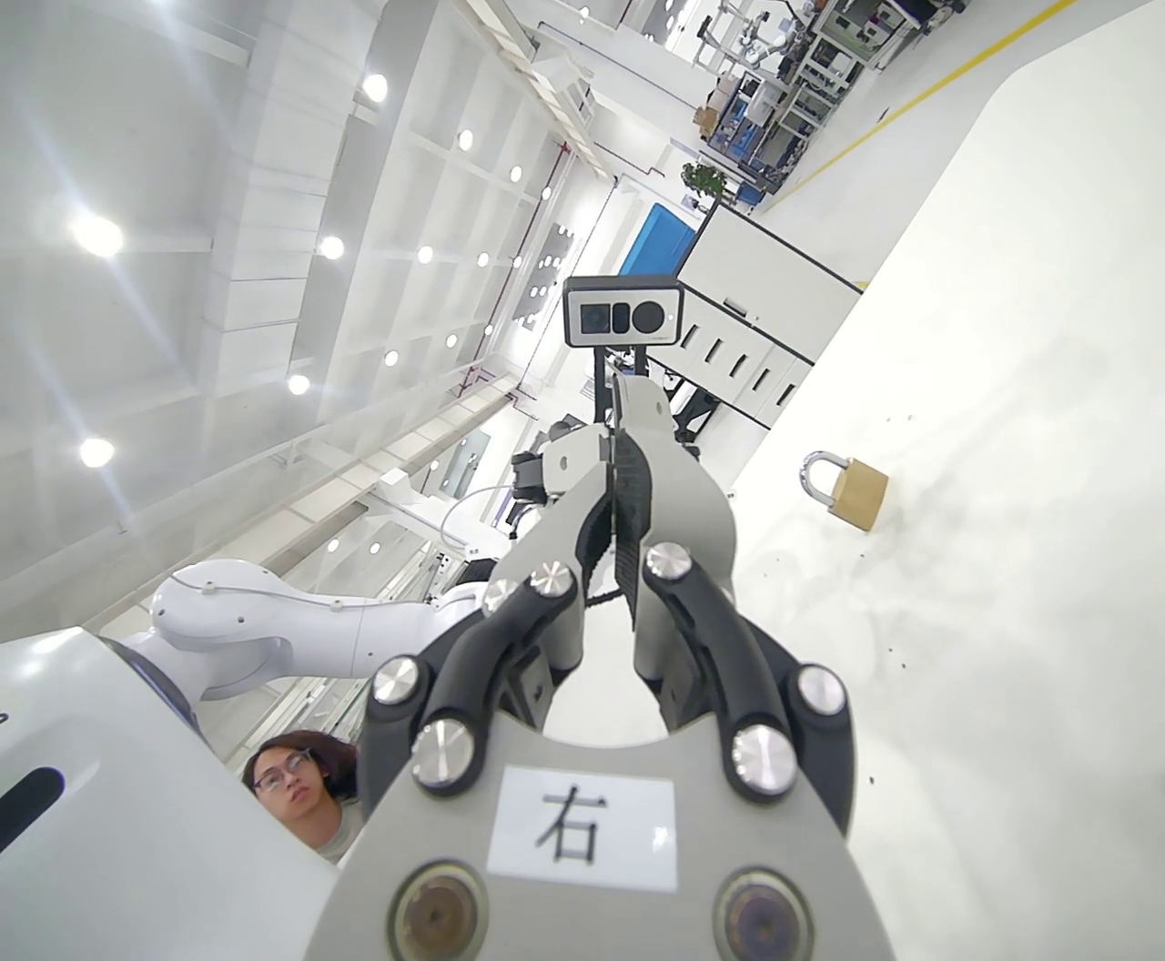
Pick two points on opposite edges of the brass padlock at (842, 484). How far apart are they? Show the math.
Actual size ≈ 4.1 cm
Edges: (829, 511), (855, 460)
Size in the image = √((855 − 829)² + (511 − 460)²) = 57 px
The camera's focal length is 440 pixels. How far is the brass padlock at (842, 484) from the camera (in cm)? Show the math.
Depth = focal length × actual size ÷ size in the image = 440 × 4.1 ÷ 57 = 31.6 cm
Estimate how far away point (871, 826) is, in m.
0.19
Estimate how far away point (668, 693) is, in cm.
8.9
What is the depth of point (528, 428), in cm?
640.5
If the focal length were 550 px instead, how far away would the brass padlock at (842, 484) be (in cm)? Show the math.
Depth = focal length × actual size ÷ size in the image = 550 × 4.1 ÷ 57 = 39.6 cm
